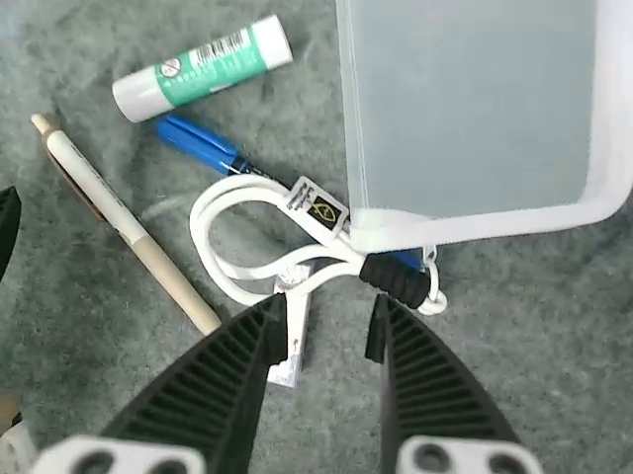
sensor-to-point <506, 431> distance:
3 inches
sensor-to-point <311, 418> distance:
9 inches
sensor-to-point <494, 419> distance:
3 inches
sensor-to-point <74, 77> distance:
9 inches
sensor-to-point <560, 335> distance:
8 inches
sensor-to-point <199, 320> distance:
9 inches
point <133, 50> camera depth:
9 inches
